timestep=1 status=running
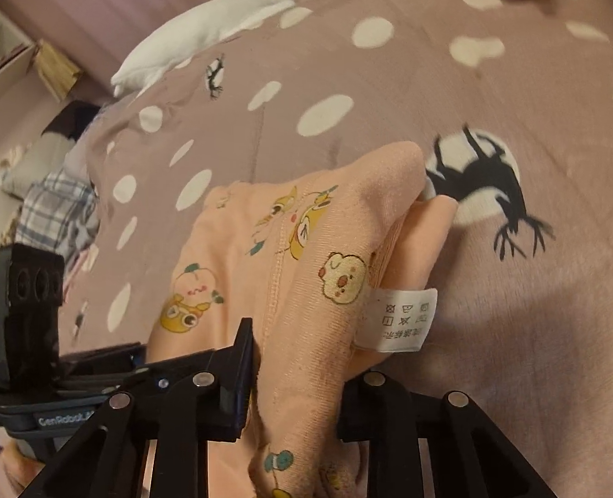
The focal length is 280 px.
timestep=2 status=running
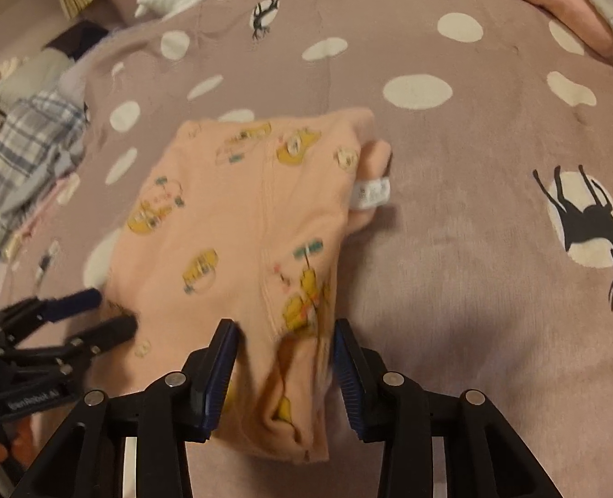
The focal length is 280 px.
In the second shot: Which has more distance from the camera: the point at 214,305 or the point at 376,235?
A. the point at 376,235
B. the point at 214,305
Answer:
A
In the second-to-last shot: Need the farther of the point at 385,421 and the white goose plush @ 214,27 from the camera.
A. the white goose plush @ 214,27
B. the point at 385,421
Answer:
A
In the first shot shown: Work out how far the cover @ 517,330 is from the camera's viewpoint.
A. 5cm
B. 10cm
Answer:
B
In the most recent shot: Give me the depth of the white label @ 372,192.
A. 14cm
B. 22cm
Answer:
A
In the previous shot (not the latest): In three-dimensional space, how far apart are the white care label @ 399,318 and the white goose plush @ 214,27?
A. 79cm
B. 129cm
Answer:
A
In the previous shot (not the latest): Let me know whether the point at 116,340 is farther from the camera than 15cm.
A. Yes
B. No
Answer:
A
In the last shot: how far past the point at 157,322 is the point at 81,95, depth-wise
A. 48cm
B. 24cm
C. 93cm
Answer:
A
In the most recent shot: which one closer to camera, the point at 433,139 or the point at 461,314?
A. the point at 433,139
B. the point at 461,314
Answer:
B
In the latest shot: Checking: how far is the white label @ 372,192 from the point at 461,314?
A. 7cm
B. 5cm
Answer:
A
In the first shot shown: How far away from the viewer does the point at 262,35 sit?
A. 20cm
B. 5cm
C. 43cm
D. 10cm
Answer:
C
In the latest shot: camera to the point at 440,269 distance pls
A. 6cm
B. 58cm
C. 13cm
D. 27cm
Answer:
C
